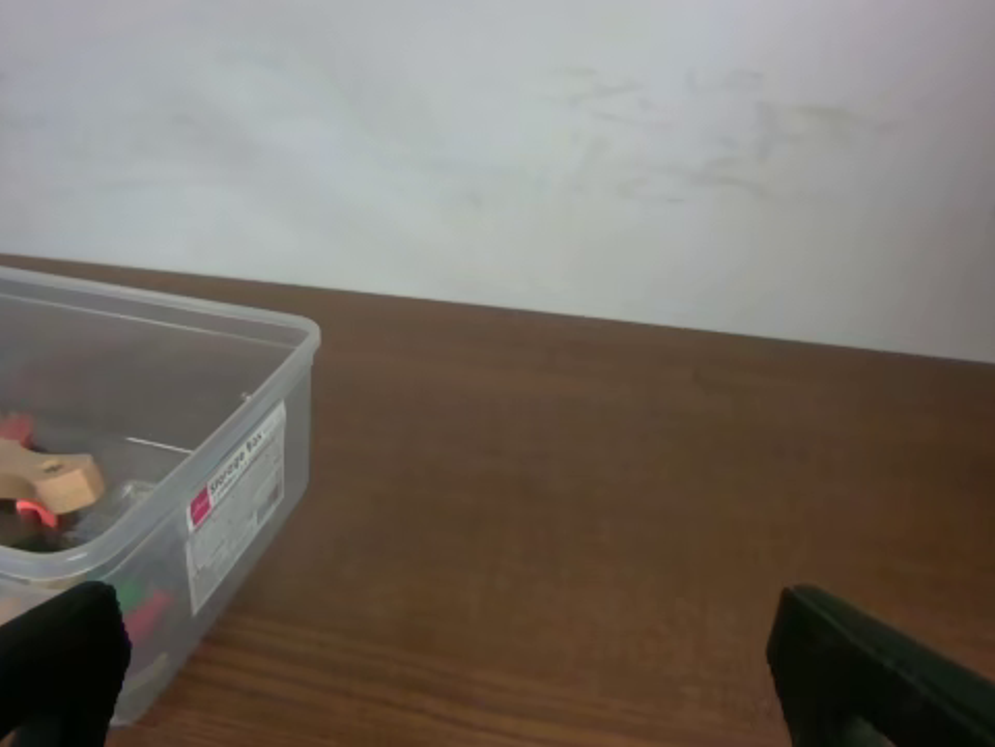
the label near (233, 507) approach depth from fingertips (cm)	16.5
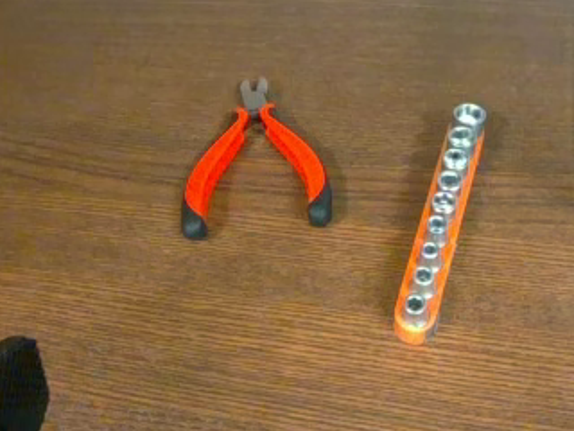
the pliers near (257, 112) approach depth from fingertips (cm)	22.9
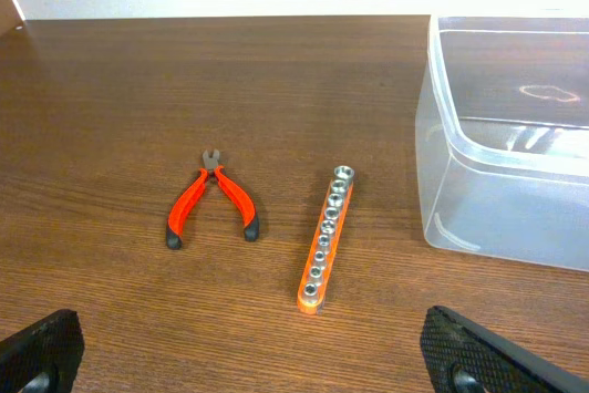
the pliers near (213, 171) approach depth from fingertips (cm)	22.9
